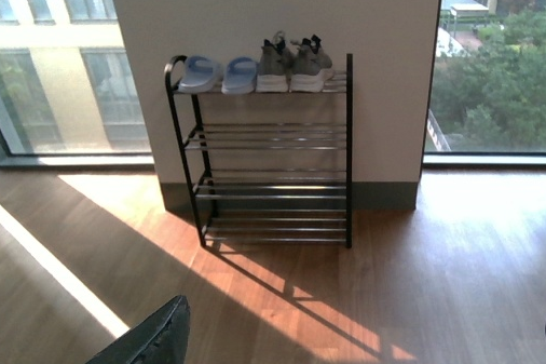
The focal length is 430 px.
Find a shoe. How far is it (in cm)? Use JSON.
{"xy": [313, 64], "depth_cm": 111.5}
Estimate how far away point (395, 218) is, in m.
1.464
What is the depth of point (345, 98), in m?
1.288
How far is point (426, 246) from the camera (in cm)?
133.7
